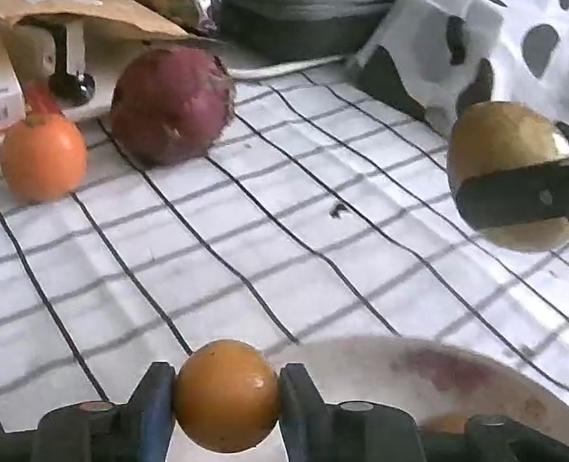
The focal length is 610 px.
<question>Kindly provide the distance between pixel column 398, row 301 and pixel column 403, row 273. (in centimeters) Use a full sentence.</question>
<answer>The estimated distance from pixel column 403, row 273 to pixel column 398, row 301 is 2.2 cm.</answer>
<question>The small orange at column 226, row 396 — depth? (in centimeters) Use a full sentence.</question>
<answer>The depth of the small orange at column 226, row 396 is 13.1 cm.</answer>
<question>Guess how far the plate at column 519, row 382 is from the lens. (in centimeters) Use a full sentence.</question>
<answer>From where the picture was taken, the plate at column 519, row 382 is about 24.2 cm away.</answer>
